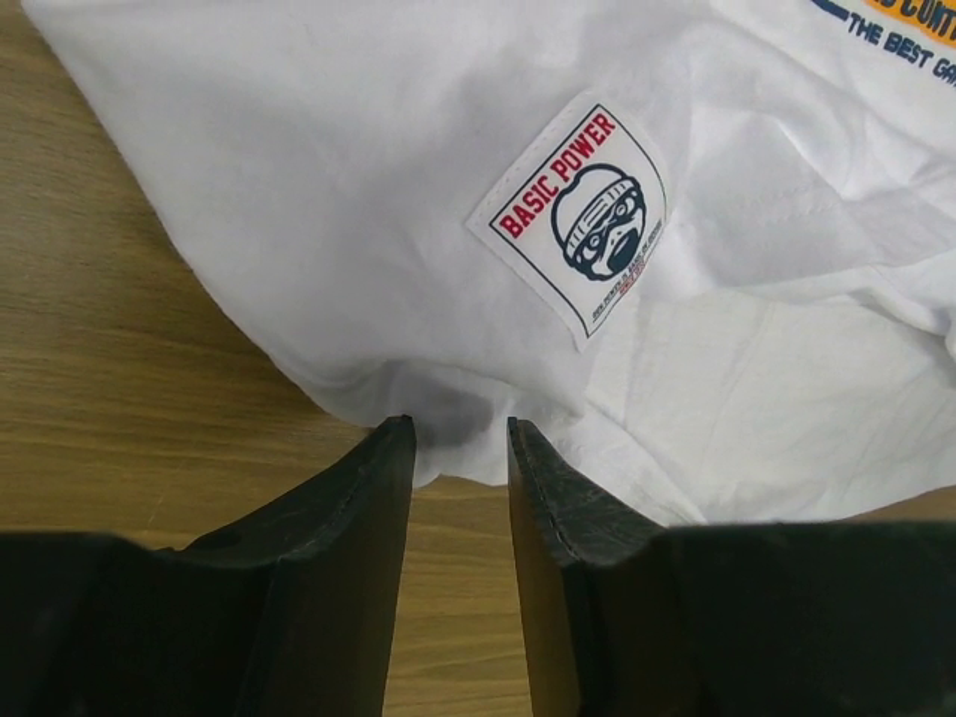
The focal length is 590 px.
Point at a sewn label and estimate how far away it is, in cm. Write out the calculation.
Location: (572, 217)
Opposite edges: (526, 280), (650, 142)
Apparent size = √((650 − 526)² + (280 − 142)²) = 186 px
Real size ≈ 3.9 cm
Distance from the camera = focal length × real size / apparent size = 590 × 3.9 / 186 = 12.4 cm
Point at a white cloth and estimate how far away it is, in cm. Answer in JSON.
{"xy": [314, 145], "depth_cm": 11.2}
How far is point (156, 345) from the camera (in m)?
0.132
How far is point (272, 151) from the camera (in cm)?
11.2
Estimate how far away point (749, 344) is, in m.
0.204
